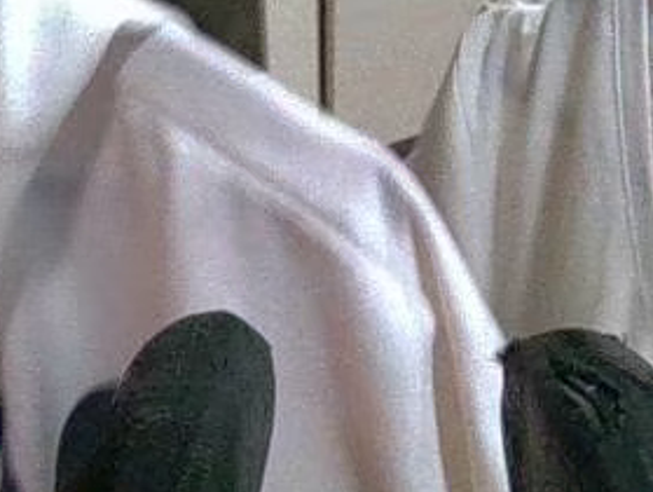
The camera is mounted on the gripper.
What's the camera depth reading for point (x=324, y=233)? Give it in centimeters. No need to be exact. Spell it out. Twenty centimetres
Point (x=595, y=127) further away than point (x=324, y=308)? Yep
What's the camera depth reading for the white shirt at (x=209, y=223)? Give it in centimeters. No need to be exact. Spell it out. Twenty centimetres
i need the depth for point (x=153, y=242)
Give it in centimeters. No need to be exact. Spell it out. Twenty centimetres
